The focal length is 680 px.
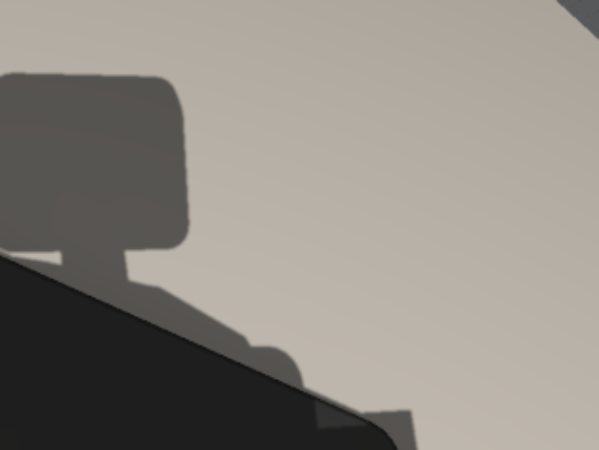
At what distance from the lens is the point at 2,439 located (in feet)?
0.444

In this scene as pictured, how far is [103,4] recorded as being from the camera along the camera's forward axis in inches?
8.63

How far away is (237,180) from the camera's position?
0.668 feet

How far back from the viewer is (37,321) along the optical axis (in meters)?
0.151
